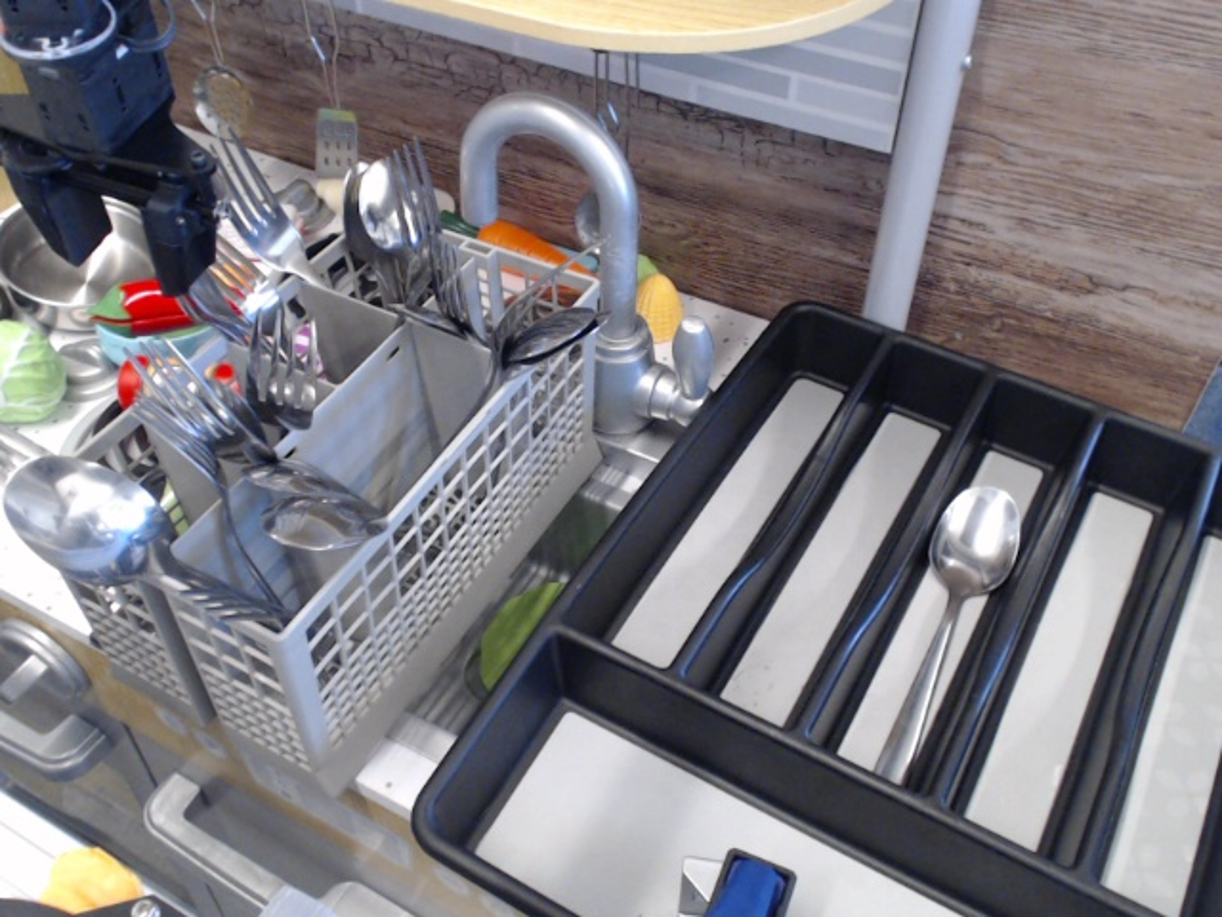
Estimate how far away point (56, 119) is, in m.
0.427
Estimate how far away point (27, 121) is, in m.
0.443
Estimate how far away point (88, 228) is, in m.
0.492
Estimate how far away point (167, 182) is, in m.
0.442
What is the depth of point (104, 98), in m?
0.421
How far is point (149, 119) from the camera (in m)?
0.448
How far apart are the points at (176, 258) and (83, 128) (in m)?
0.058
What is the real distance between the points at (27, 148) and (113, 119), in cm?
5.1
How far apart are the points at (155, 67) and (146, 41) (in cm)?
1.2
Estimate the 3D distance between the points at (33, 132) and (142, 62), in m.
0.050
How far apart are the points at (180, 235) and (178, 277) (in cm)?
2.3
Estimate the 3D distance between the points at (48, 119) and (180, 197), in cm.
5.2
